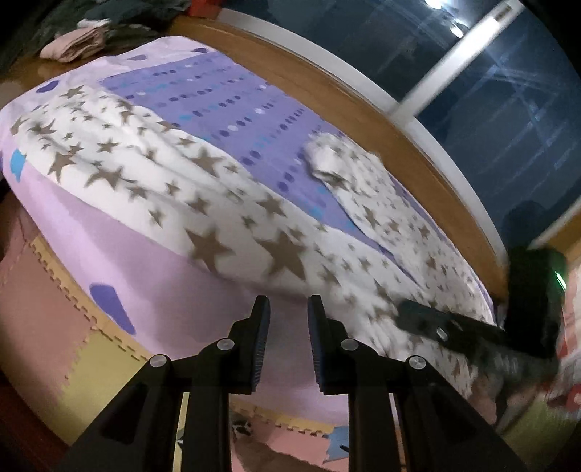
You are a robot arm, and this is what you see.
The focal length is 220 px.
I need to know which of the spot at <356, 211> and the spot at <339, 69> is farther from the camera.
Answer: The spot at <339, 69>.
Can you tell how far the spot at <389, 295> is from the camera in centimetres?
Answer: Approximately 19.4cm.
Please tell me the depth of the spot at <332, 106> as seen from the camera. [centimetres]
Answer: Approximately 36.1cm.
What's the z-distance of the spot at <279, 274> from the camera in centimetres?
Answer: Approximately 13.8cm.
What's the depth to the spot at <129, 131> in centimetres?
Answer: Approximately 13.3cm.
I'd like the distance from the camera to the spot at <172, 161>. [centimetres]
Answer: Approximately 14.1cm.
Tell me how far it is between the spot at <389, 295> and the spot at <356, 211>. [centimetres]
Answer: Approximately 10.4cm.
